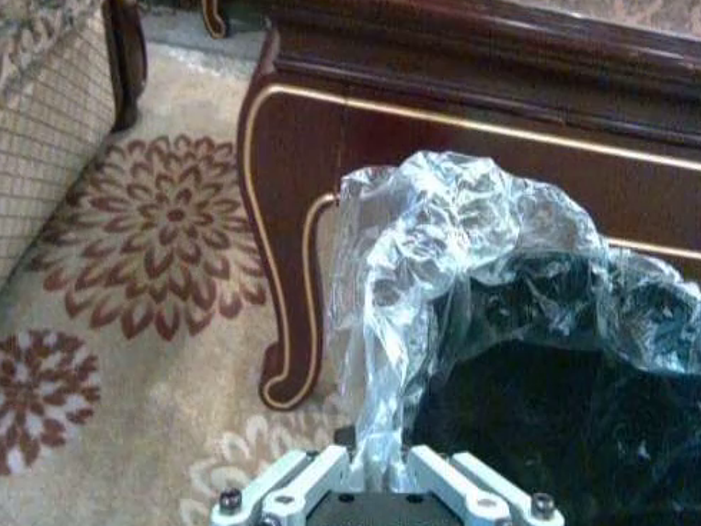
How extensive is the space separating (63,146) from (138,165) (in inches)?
8.97

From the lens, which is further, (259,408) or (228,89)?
(228,89)

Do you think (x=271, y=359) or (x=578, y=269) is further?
(x=271, y=359)

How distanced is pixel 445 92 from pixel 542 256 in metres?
0.328

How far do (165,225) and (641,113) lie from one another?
88.1 centimetres

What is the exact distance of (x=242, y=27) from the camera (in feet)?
6.040

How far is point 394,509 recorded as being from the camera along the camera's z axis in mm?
136

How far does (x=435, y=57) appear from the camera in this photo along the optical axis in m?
0.502

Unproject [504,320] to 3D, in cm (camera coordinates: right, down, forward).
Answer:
(7.6, 2.1, 22.7)

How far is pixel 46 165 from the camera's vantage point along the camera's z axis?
2.806 feet

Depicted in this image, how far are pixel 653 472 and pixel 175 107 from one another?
1.365 metres

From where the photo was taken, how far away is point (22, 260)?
0.873 metres

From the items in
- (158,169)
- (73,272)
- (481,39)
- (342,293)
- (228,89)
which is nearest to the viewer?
(342,293)

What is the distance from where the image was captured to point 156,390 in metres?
0.745

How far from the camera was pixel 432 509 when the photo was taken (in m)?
0.136

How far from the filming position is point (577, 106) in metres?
0.526

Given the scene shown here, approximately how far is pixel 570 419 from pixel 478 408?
0.165 feet

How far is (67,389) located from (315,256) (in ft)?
1.454

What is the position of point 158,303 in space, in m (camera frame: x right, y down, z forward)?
(-0.362, 0.057, 0.864)

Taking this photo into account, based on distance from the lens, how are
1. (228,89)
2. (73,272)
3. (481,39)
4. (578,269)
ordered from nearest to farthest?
(578,269) → (481,39) → (73,272) → (228,89)

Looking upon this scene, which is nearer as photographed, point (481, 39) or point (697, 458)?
point (697, 458)

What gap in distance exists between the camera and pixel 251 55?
168.5 cm

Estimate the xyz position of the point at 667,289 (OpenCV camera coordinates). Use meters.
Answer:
(0.161, 0.010, 0.234)
